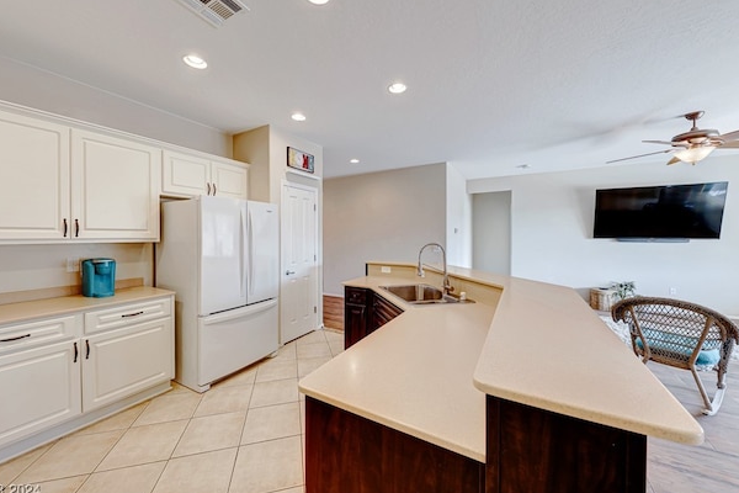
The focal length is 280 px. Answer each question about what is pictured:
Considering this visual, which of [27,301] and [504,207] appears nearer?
[27,301]

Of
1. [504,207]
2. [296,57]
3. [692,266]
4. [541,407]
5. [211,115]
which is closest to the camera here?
[541,407]

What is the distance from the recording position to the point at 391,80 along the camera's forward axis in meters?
2.25

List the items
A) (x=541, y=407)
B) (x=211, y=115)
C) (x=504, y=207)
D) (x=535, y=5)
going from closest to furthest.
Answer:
1. (x=541, y=407)
2. (x=535, y=5)
3. (x=211, y=115)
4. (x=504, y=207)

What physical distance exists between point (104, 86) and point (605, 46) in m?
3.83

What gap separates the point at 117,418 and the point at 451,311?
256 cm

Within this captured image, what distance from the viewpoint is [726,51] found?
1.88m

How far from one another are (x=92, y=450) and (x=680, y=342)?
174 inches

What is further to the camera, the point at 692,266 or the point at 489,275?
the point at 692,266

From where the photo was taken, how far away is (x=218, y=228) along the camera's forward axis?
2.45 meters

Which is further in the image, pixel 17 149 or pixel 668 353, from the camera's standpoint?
pixel 668 353

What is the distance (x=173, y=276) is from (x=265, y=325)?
98 centimetres

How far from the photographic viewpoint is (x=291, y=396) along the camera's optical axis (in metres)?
2.36

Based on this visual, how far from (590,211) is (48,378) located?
727cm

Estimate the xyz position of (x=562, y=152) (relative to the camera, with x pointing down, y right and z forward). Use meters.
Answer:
(-1.43, 2.90, 4.23)

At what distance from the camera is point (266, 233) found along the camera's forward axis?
291 centimetres

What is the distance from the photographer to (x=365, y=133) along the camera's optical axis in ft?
11.2

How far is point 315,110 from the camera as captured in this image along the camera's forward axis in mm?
2765

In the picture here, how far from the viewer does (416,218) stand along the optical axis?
16.5 ft

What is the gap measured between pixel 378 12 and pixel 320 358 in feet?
9.96

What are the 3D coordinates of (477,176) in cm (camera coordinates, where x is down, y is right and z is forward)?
(-151, 232, 603)

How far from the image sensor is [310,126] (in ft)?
10.4

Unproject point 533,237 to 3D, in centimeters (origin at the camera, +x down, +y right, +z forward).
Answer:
(-20, 333, 571)
